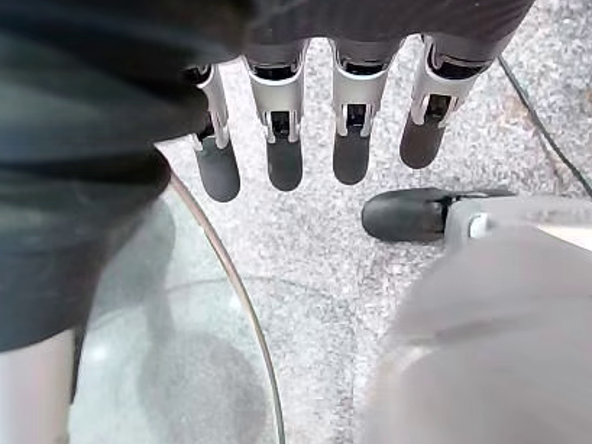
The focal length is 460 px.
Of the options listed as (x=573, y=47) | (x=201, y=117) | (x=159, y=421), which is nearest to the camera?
(x=201, y=117)

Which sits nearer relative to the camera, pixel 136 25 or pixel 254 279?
pixel 136 25

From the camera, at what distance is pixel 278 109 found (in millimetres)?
163

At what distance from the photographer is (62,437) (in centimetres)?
7.4

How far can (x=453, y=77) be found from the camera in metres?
0.128

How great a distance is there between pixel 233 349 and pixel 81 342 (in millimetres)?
673

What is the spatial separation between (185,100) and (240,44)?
12 mm

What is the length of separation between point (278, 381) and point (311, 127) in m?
0.390

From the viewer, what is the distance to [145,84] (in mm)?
61

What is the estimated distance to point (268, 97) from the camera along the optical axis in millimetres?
157

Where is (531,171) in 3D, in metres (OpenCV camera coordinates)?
(0.318, -0.066, 0.625)

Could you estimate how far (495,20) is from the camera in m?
0.084

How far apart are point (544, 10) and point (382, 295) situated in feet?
1.376

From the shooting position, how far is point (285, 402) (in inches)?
27.75

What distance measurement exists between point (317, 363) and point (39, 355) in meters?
0.661

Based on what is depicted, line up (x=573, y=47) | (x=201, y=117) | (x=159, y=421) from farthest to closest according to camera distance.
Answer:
(x=159, y=421) > (x=573, y=47) > (x=201, y=117)

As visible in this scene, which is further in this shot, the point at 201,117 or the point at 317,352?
the point at 317,352

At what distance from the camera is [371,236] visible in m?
0.661

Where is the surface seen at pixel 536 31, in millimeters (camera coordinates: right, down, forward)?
(306, -240, 616)

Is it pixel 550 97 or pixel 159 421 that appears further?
pixel 159 421

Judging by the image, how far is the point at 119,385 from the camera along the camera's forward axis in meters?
0.755

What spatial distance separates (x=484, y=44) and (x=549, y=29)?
2.065 ft

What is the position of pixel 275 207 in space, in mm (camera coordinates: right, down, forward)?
(-30, -20, 693)
